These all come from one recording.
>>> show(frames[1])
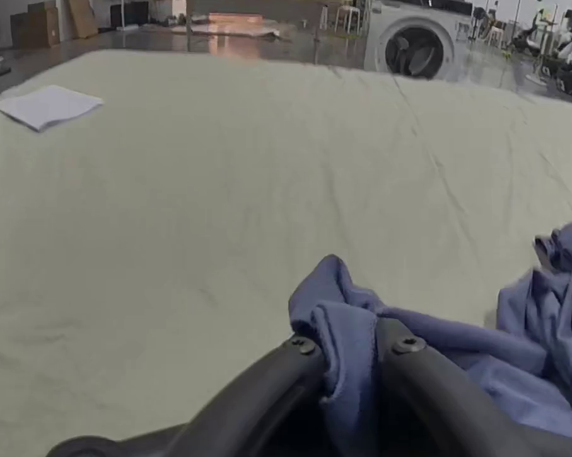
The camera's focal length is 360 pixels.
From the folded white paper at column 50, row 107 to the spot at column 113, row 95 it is 133 millimetres.
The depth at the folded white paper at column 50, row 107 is 567 millimetres.
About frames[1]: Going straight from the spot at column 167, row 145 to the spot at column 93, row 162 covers 111 millimetres.
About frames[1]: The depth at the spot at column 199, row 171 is 447 millimetres.
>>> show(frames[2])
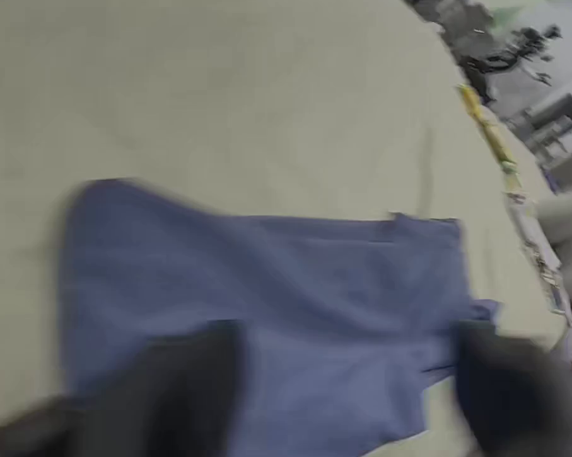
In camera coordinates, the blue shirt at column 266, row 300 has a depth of 236 millimetres.
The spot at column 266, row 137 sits 300 millimetres from the camera.
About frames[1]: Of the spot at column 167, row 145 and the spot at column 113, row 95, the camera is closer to the spot at column 167, row 145.
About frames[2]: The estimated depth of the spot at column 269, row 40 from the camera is 361 millimetres.
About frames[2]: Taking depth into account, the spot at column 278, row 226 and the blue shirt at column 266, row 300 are 59 millimetres apart.
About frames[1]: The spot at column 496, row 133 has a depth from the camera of 608 millimetres.
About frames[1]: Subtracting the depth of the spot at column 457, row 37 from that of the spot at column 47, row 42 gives 2187 millimetres.
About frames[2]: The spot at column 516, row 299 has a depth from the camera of 532 millimetres.
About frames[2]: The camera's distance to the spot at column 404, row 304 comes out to 309 millimetres.
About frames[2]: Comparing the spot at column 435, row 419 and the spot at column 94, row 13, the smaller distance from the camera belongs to the spot at column 94, row 13.
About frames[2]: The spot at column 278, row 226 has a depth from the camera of 268 millimetres.
